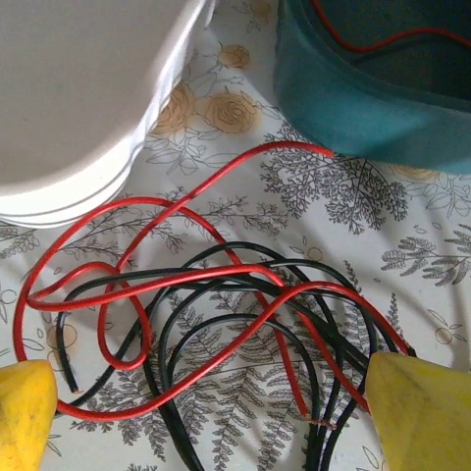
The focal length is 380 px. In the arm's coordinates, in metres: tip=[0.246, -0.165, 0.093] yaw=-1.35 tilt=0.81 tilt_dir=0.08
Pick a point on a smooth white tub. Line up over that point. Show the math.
Smooth white tub: pixel (14, 88)
Spot straight below the gripper: (190, 375)
Error right in the image ~ -0.091 m
Error up in the image ~ 0.142 m
Image right, in the arm's axes = (cos(yaw), sin(yaw)) = (cos(-1.35), sin(-1.35)) = (0.219, -0.976)
Image up, in the arm's axes = (-sin(yaw), cos(yaw)) = (0.976, 0.219)
Move = error right * image right + error up * image up = -0.091 * (0.219, -0.976) + 0.142 * (0.976, 0.219) = (0.119, 0.120) m
New position = tip + move = (0.246, -0.165) + (0.119, 0.120) = (0.365, -0.045) m
Length of the move = sqrt(0.119**2 + 0.120**2) = 0.169 m
Lined up before the move (within 0.02 m)? 0.169 >= 0.02, so no
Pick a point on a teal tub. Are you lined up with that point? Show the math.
Teal tub: pixel (376, 108)
Spot straight below the gripper: (190, 375)
Error right in the image ~ 0.073 m
Error up in the image ~ 0.101 m
Image right, in the arm's axes = (cos(yaw), sin(yaw)) = (cos(-1.35), sin(-1.35)) = (0.219, -0.976)
Image up, in the arm's axes = (-sin(yaw), cos(yaw)) = (0.976, 0.219)
Move = error right * image right + error up * image up = 0.073 * (0.219, -0.976) + 0.101 * (0.976, 0.219) = (0.115, -0.049) m
New position = tip + move = (0.246, -0.165) + (0.115, -0.049) = (0.361, -0.214) m
Length of the move = sqrt(0.115**2 + (-0.049)**2) = 0.125 m
Lined up (within 0.02 m)? 0.125 >= 0.02, so no
